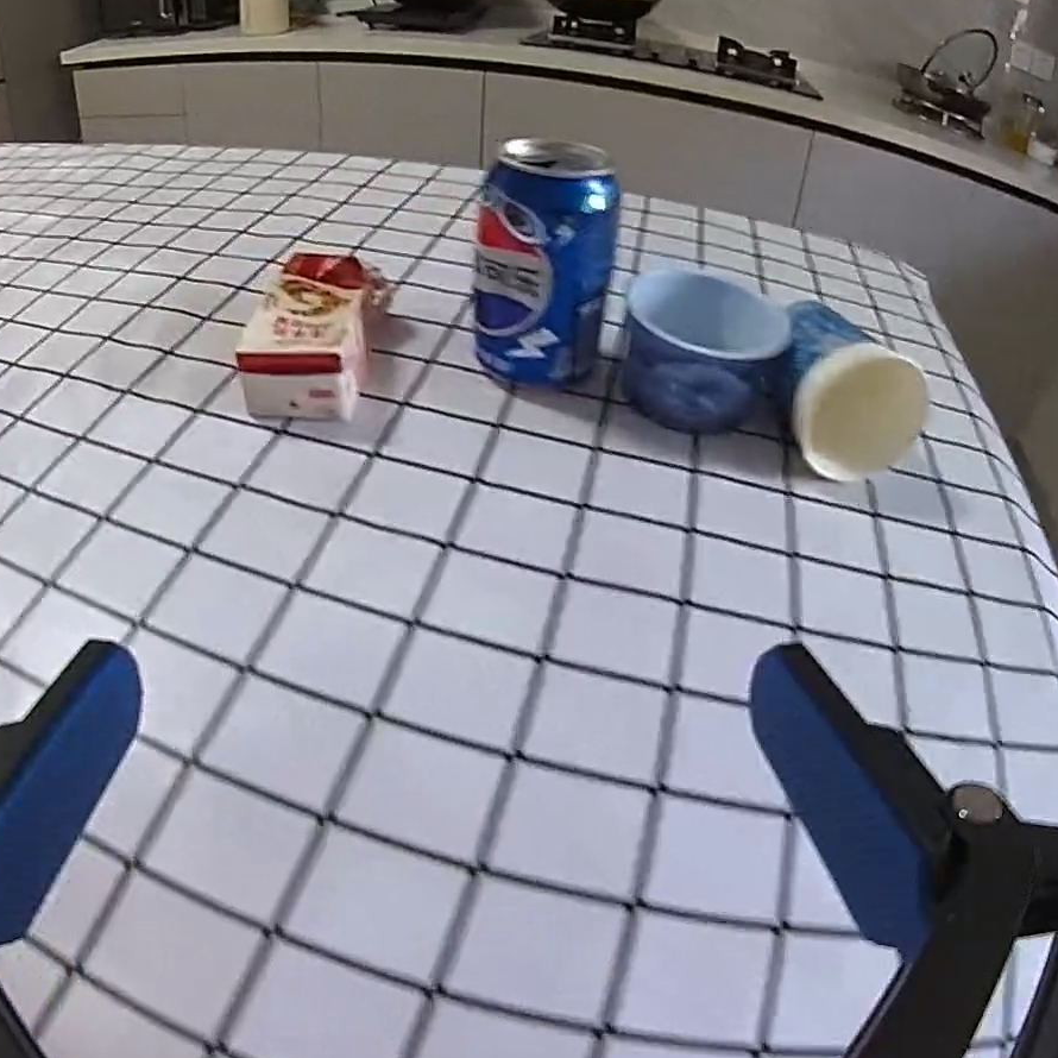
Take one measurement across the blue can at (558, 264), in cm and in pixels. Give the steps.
True span ~ 6.4 cm
Endpoints: (473, 255), (612, 271)
Apparent span = sqrt((612 - 473)**2 + (271 - 255)**2) = 140 px
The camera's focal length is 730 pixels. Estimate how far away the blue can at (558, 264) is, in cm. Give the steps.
Depth = focal length * true span / apparent span = 730 * 6.4 / 140 = 33.4 cm
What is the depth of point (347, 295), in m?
0.359
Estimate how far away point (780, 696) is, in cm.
9.6
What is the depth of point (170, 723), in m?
0.209
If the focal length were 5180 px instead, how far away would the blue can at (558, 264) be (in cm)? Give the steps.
Depth = focal length * true span / apparent span = 5180 * 6.4 / 140 = 236.8 cm
